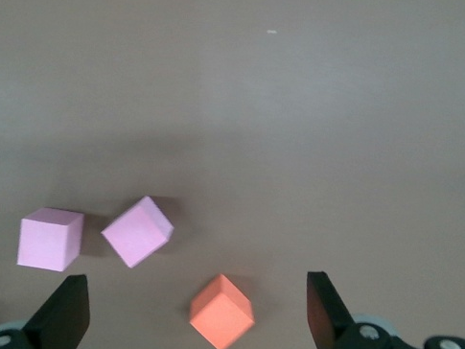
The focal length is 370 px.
**Question:** how far to the orange block from gripper tips in each direction
A rough figure will do.
**Answer:** You'd move 0.01 m right, 0.20 m down and 0.30 m forward.

